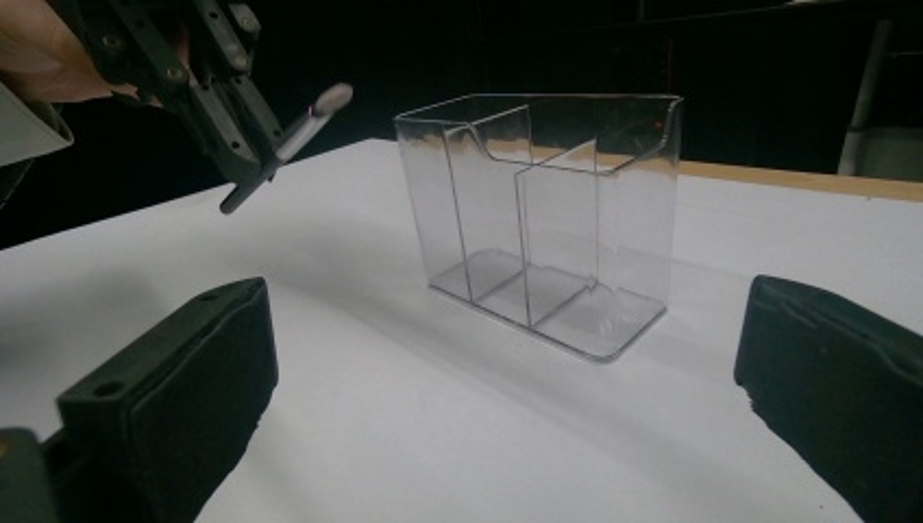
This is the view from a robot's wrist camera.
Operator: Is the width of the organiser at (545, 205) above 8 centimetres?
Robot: yes
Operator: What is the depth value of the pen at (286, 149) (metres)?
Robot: 0.184 metres
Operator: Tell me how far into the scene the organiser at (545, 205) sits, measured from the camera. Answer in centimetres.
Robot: 18.9 centimetres
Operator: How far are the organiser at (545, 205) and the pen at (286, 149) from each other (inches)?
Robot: 4.1 inches
